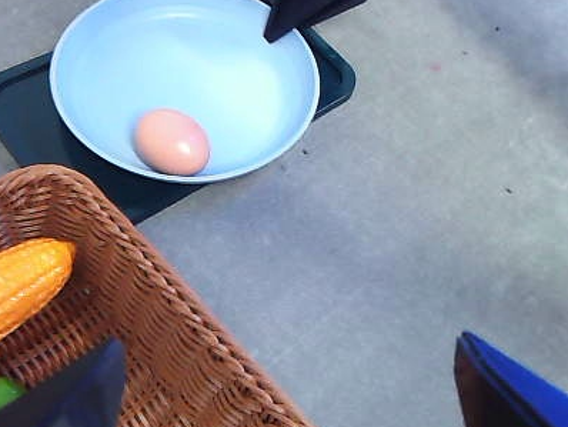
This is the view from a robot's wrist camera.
Tell me the distance from the viewpoint to point column 428, row 266. Roughly is fine.
Answer:
Around 0.47 m
How far from the camera would you say point column 260, row 307 is? Roughly is fine.
Answer:
Around 0.44 m
Let me know the depth of point column 320, row 356. Roughly is fine.
Answer:
Around 0.43 m
Point column 468, row 260 and point column 548, row 34: how much farther off is the second one? Roughly is fine.
Answer:
Around 0.14 m
Work out how far point column 320, row 356 is from point column 505, row 324. Roughly is fine.
Answer:
Around 0.14 m
